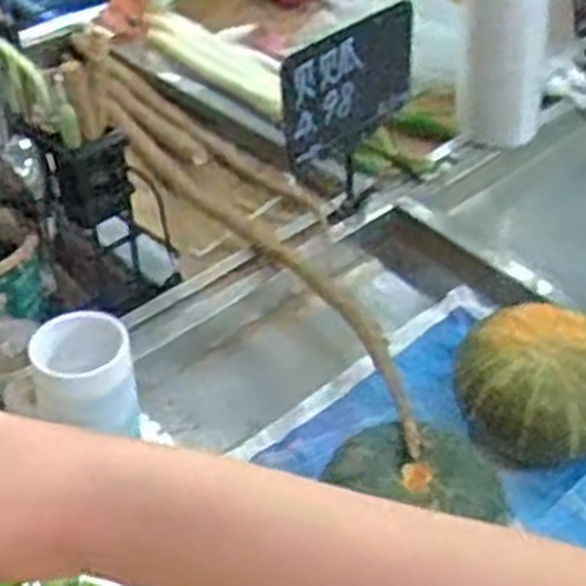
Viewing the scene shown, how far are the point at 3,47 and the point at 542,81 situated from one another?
1.968 ft

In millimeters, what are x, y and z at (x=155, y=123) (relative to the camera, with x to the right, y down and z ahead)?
(-172, -213, 1208)

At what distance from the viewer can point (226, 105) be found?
3.986 feet

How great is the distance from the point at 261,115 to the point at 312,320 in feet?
1.037

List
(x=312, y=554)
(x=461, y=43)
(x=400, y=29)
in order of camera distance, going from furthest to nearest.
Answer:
(x=461, y=43)
(x=400, y=29)
(x=312, y=554)

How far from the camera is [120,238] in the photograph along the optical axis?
0.990 meters

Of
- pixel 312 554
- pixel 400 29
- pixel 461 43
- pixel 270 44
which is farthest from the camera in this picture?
pixel 270 44

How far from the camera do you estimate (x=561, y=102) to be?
1138 millimetres

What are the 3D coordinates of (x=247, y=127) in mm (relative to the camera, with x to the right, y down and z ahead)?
(-56, -205, 1187)

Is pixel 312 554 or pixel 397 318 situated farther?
pixel 397 318

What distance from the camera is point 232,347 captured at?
95.4 cm

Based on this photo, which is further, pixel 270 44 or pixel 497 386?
pixel 270 44

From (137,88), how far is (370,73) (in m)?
0.400

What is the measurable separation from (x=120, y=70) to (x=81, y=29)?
97 mm

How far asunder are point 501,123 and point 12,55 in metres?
0.550

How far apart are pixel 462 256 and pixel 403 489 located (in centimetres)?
30.7

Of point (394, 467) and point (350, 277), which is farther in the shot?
point (350, 277)

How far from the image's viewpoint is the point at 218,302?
3.167ft

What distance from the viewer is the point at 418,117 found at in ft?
3.865

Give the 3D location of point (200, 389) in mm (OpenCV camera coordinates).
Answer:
(-90, 95, 937)

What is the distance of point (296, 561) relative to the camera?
30.7 cm

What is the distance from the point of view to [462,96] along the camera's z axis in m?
1.111

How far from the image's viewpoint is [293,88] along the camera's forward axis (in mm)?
934
